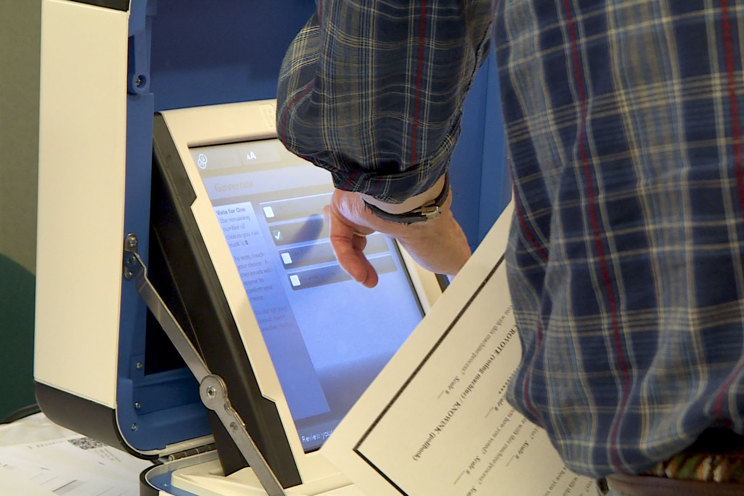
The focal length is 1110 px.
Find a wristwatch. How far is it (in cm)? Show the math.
Position in the image: (417, 212)
Endpoints: (380, 218), (446, 199)
Size in pixels = sqrt((446 - 380)**2 + (218 - 199)**2) = 69 px
Actual size ~ 5.7 cm
Distance = focal length * actual size / size in pixels = 1110 * 5.7 / 69 = 91.7 cm
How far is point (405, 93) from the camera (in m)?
0.760
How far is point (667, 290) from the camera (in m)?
0.593
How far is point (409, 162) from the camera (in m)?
0.786
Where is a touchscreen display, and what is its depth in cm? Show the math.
Position in the image: (307, 282)
Endpoints: (242, 143), (358, 396)
Size in pixels = sqrt((358 - 242)**2 + (396 - 143)**2) = 278 px
Actual size ~ 25.1 cm
Distance = focal length * actual size / size in pixels = 1110 * 25.1 / 278 = 100.2 cm
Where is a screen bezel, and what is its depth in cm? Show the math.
Position in the image: (221, 255)
Endpoints: (206, 106), (331, 472)
Size in pixels = sqrt((331 - 206)**2 + (472 - 106)**2) = 387 px
Actual size ~ 33.8 cm
Distance = focal length * actual size / size in pixels = 1110 * 33.8 / 387 = 96.9 cm
